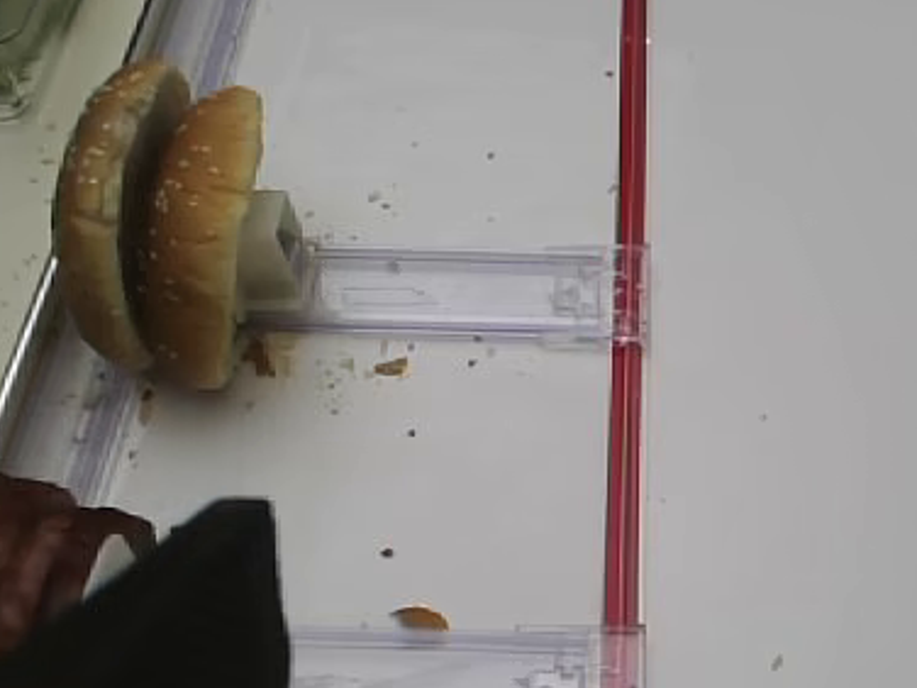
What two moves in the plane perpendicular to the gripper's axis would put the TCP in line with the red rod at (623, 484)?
0.2 cm to the left; 12.5 cm down

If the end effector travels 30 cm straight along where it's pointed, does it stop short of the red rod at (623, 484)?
no

